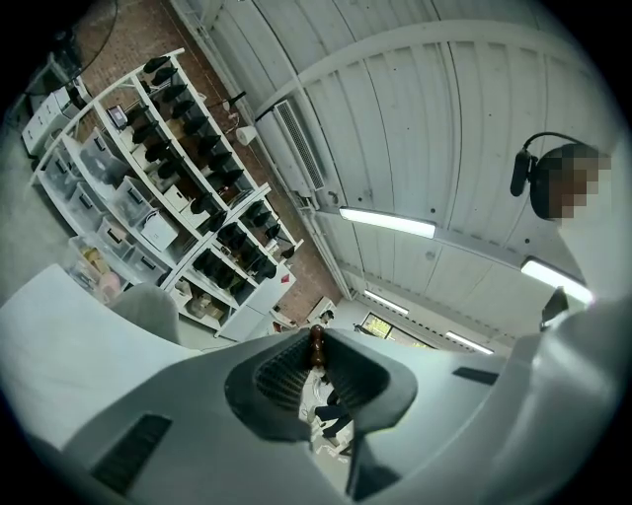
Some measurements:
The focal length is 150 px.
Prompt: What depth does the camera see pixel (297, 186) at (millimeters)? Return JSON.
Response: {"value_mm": 2607}

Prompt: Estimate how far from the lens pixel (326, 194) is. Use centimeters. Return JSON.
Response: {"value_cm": 286.7}

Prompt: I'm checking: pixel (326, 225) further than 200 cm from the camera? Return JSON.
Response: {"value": true}

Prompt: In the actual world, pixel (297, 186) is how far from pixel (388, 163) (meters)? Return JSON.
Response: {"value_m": 1.608}

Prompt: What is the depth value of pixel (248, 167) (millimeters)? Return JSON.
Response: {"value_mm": 2270}

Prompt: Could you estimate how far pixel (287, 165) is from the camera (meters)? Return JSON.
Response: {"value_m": 2.304}

